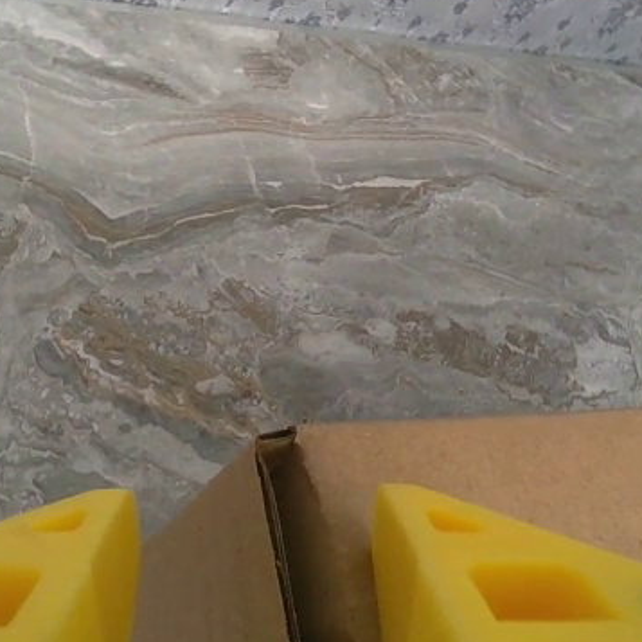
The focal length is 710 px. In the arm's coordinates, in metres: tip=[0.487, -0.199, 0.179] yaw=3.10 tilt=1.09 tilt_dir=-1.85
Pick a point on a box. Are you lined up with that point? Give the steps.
Box: pixel (256, 601)
Going straight down, the gripper lands at: (225, 542)
Gap right in the image ~ 0.005 m
Gap up in the image ~ -0.007 m
Image right, in the arm's axes = (cos(yaw), sin(yaw)) = (cos(3.10), sin(3.10)) = (-0.999, 0.042)
Image up, in the arm's axes = (-sin(yaw), cos(yaw)) = (-0.042, -0.999)
Move = gap right * image right + gap up * image up = 0.005 * (-0.999, 0.042) + (-0.007) * (-0.042, -0.999) = (-0.005, 0.007) m
Target = tip + move = (0.487, -0.199) + (-0.005, 0.007) = (0.482, -0.192) m
Length of the move = sqrt((-0.005)**2 + 0.007**2) = 0.009 m
Lined up (within 0.02 m)? 0.009 < 0.02, so yes
